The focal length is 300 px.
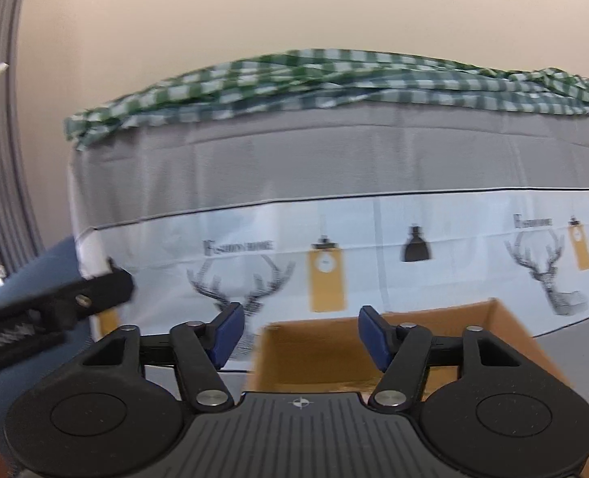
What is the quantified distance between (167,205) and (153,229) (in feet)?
0.183

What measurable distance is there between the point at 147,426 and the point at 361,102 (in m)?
0.568

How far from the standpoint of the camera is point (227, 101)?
1.598 ft

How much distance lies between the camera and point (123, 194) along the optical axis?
0.525 meters

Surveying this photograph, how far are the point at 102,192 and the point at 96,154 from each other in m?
0.078

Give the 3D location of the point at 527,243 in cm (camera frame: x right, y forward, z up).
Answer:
(48.5, 49.3, -0.9)

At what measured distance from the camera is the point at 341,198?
53.0 cm

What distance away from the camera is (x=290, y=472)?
0.038m

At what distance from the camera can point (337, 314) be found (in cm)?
50.3

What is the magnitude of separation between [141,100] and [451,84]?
0.601 meters

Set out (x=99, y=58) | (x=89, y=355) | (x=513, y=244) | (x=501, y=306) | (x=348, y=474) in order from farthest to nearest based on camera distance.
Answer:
(x=99, y=58) > (x=513, y=244) > (x=501, y=306) > (x=89, y=355) > (x=348, y=474)

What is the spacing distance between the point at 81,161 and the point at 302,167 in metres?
0.445

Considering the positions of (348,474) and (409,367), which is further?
(409,367)

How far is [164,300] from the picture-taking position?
522 millimetres

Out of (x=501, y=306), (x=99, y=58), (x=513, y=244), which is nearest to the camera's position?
(x=501, y=306)

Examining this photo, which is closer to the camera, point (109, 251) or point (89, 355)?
point (89, 355)

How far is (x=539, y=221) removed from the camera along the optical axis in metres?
0.499

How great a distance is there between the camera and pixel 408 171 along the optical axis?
0.520 meters

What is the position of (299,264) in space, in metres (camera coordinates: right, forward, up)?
(0.008, 0.529, -0.045)

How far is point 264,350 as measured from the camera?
291 mm

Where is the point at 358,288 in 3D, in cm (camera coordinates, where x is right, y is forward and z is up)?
(11.2, 51.9, -8.8)

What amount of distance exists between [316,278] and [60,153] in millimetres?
827

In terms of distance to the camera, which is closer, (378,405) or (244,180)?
(378,405)
